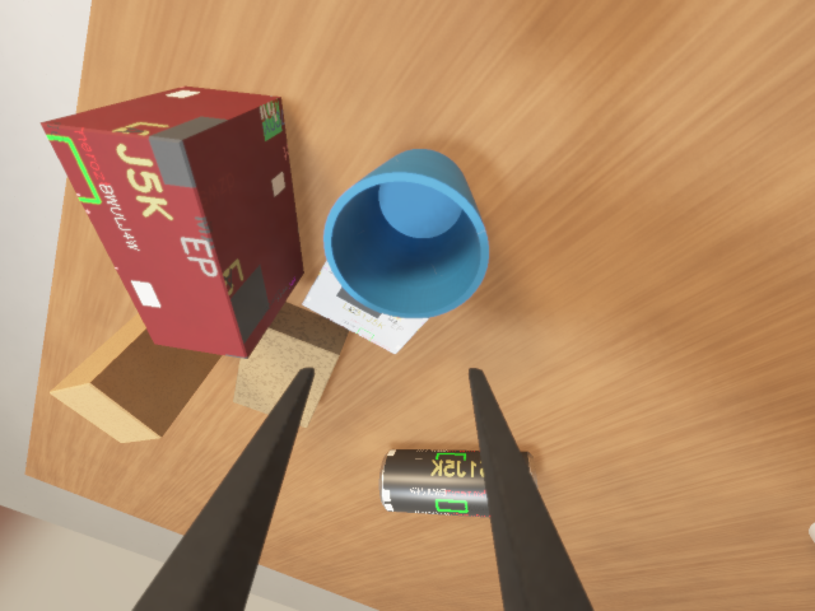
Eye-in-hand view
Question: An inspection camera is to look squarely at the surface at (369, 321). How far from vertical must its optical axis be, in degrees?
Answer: 0

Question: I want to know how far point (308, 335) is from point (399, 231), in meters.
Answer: 0.09

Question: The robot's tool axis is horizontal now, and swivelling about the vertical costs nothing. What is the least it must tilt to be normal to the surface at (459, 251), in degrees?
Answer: 8

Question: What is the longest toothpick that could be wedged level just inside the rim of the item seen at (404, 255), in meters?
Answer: 0.06

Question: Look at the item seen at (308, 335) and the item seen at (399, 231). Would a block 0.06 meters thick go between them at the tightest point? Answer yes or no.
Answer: yes

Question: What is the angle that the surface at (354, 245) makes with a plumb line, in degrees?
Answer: 8

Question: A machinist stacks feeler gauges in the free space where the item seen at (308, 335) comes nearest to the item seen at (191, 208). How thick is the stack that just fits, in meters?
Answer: 0.02

